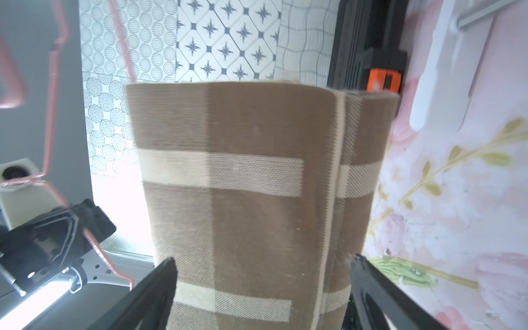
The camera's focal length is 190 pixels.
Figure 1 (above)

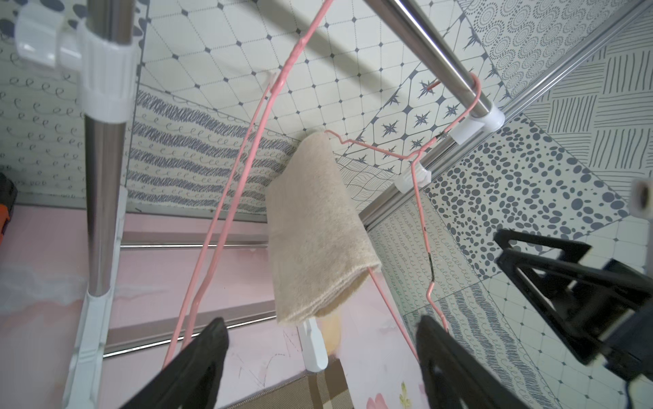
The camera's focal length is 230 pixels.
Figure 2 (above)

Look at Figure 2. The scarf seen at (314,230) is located 11 inches from the end effector's fingertips.
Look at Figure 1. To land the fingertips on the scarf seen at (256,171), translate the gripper 0 inches left, 1 inch up and 3 inches forward.
